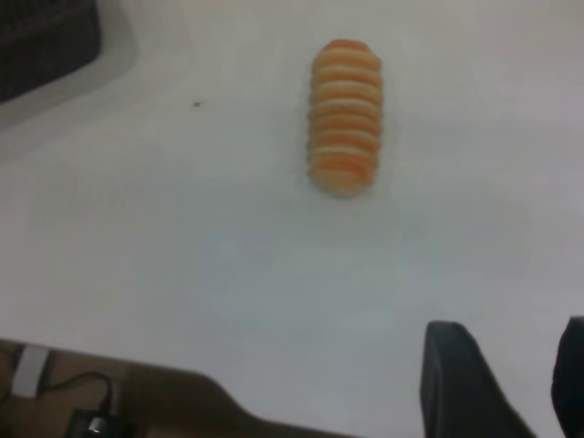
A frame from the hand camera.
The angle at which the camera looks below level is 65 degrees.
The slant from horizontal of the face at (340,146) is 2 degrees.
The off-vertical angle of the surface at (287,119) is 90 degrees.
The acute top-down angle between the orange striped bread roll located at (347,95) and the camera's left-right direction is 87 degrees.
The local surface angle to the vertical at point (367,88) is 63 degrees.
